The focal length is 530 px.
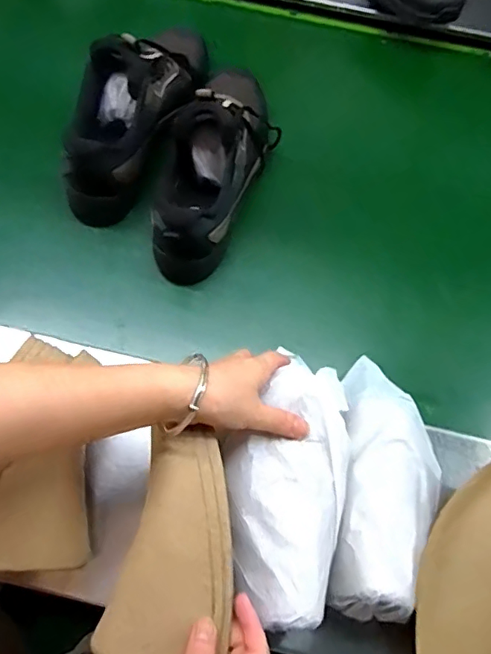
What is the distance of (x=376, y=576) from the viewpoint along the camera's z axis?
43.3 centimetres

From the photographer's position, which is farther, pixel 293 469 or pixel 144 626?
pixel 293 469

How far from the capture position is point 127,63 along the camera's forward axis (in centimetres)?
57.2

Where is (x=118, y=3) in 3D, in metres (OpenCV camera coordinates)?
(-0.198, -0.497, 0.787)

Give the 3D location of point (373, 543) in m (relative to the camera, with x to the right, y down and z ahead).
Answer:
(0.105, 0.181, 0.451)

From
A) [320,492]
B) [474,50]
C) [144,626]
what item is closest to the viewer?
[144,626]

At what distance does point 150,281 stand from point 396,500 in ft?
1.163

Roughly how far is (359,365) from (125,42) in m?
0.420

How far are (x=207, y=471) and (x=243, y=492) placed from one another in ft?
0.139

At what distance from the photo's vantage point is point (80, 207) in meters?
0.627

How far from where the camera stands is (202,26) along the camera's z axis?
76.6 centimetres

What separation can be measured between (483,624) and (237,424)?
261mm

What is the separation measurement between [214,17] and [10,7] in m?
0.340

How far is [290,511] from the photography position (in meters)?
0.429

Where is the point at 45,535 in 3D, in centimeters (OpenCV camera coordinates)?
(-17.1, 17.6, 44.2)

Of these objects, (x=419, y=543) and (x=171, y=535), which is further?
(x=419, y=543)

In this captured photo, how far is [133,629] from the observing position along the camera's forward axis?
15.63 inches

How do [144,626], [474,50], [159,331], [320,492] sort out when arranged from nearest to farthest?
[144,626], [320,492], [159,331], [474,50]

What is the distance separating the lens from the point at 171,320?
614mm

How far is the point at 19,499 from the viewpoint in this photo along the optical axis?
0.425 meters

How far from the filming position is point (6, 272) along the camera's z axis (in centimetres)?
60.8

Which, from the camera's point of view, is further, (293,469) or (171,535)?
(293,469)

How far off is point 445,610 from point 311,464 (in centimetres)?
17.1
